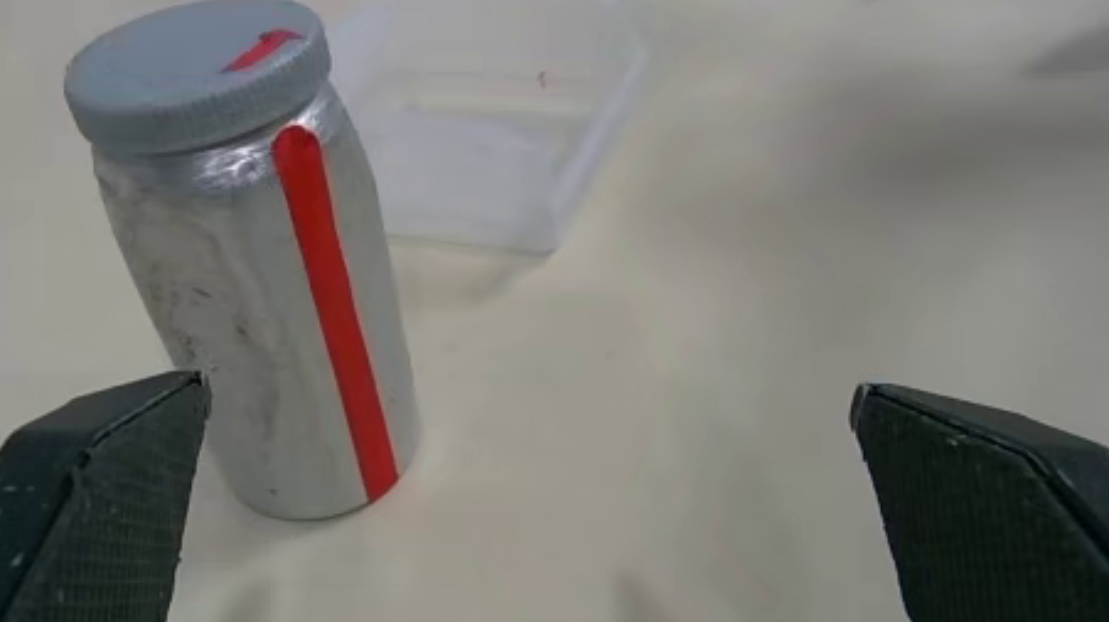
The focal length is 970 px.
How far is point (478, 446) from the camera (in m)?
0.249
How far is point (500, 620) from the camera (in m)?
0.207
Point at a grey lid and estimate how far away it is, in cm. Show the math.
Pixel: (197, 74)
Edge pixels: (69, 102), (329, 47)
Apparent size = √((329 − 69)² + (102 − 47)²) = 266 px
Real size ≈ 4.8 cm
Depth = focal length × real size ÷ apparent size = 970 × 4.8 ÷ 266 = 17.5 cm
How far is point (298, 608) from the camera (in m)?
0.219
